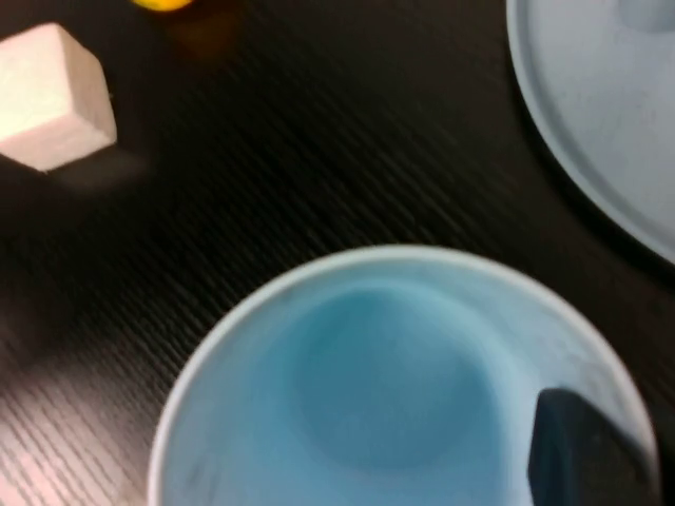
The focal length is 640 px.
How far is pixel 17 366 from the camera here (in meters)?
0.239

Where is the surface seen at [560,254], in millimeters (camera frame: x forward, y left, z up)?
(205, -74, 2)

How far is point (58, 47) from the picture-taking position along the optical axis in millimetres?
235

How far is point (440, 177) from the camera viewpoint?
0.218 meters

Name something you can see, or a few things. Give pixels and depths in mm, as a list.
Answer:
- white cube (53,100): 233 mm
- cup (369,391): 190 mm

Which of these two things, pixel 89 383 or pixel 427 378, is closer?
pixel 427 378

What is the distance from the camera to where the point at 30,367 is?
0.781 ft

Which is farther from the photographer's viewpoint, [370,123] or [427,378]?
[370,123]

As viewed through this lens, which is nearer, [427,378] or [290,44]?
[427,378]

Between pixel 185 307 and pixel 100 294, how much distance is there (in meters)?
0.034

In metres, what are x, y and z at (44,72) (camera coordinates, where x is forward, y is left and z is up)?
(0.236, 0.104, 0.069)

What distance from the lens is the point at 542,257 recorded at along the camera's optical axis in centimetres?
20.6

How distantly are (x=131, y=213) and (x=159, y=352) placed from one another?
0.054 metres

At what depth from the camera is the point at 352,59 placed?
0.766 feet

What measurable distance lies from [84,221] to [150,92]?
0.056 m

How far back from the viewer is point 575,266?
20.3 cm

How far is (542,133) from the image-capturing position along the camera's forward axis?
203 mm

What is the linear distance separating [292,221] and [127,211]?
0.065 m
